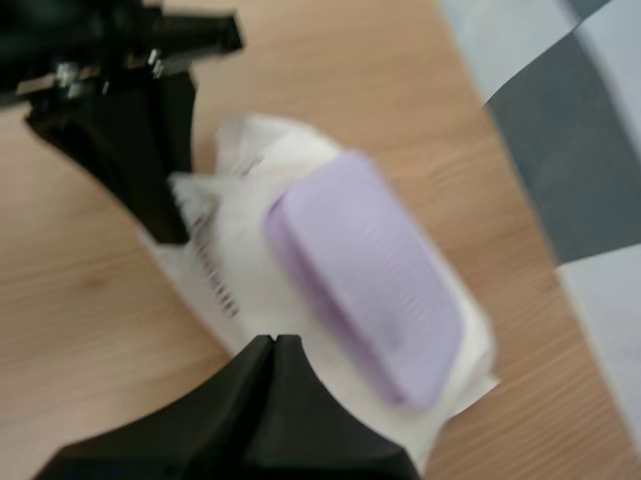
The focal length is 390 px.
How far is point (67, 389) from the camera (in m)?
0.21
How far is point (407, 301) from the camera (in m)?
0.19
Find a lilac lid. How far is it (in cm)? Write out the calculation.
Position in the image: (344, 237)
Edge pixels: (303, 180), (446, 381)
Size in the image = sqrt((446 - 303)^2 + (381 - 180)^2) = 247 px
True size ≈ 11.8 cm
Depth = focal length * true size / size in the image = 390 * 11.8 / 247 = 18.6 cm
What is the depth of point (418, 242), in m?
0.20
